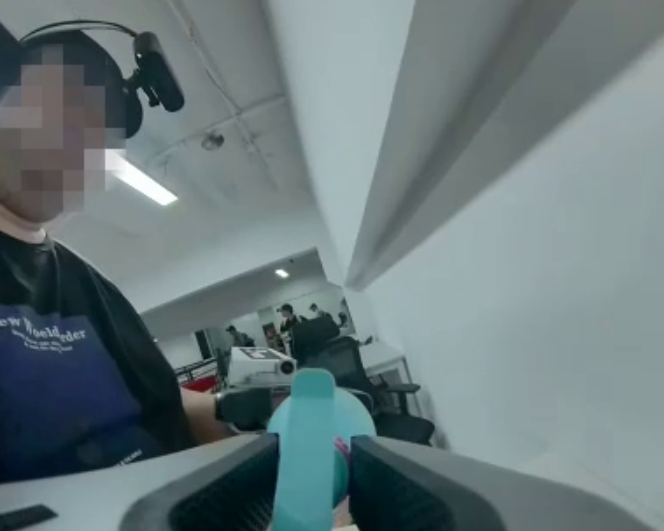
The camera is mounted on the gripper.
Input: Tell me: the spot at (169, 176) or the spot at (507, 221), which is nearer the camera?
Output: the spot at (507, 221)
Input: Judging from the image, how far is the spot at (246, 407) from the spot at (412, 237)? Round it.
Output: 0.89 meters
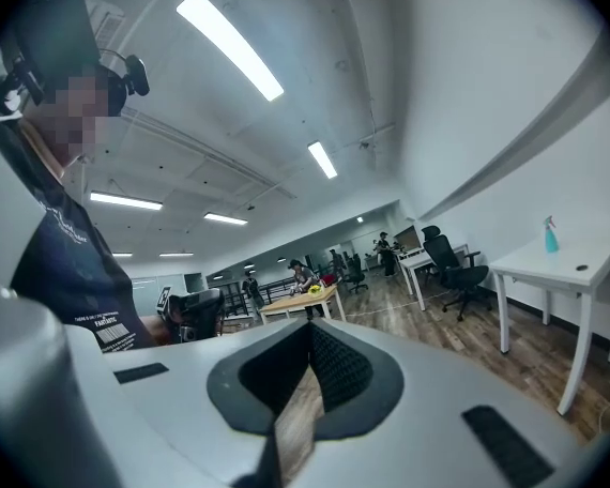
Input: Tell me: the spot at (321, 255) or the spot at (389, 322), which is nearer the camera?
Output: the spot at (389, 322)
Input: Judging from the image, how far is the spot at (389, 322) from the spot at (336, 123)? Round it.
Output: 3.33 meters
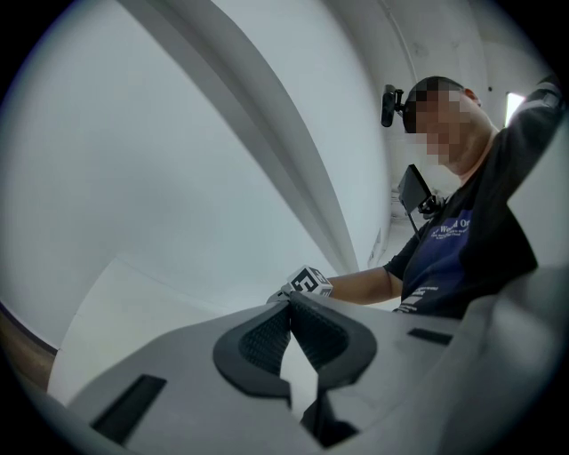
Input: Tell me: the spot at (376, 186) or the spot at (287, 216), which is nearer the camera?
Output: the spot at (287, 216)
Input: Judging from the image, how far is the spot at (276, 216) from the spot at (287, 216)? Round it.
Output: 0.07 meters
